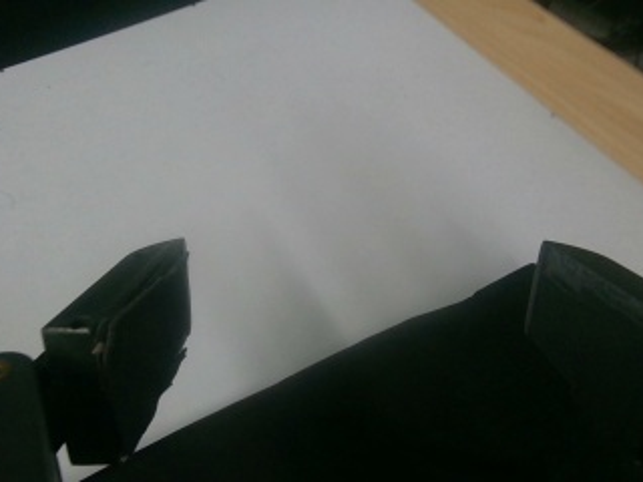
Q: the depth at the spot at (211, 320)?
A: 17.2 centimeters
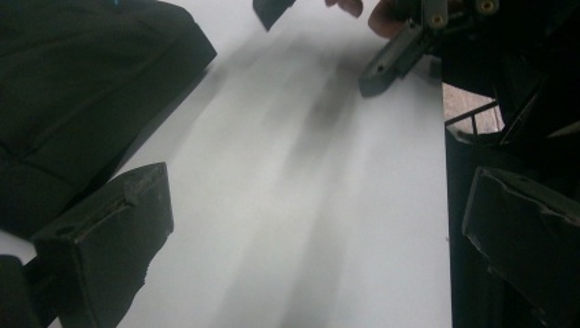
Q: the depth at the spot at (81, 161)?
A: 12.6 centimeters
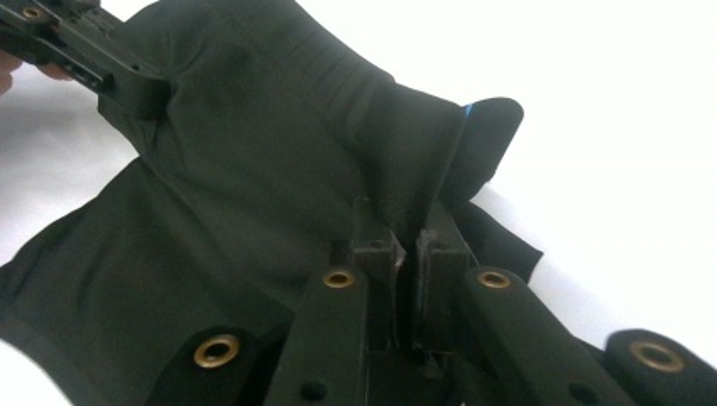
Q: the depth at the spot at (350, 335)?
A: 5.7 centimeters
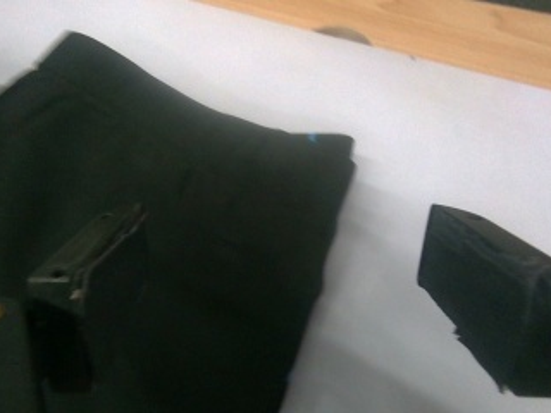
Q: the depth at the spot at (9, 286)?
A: 13.0 centimeters
